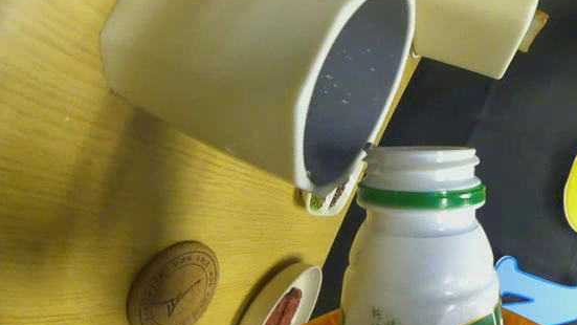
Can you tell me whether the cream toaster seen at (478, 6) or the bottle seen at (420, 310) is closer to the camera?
the bottle

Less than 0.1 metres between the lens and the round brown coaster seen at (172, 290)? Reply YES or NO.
NO

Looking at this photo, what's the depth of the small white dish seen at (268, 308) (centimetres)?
approximately 30.3 centimetres

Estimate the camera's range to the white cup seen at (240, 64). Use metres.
approximately 0.075 metres

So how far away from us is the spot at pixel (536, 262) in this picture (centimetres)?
approximately 51.6 centimetres

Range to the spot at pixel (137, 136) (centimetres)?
approximately 16.4 centimetres

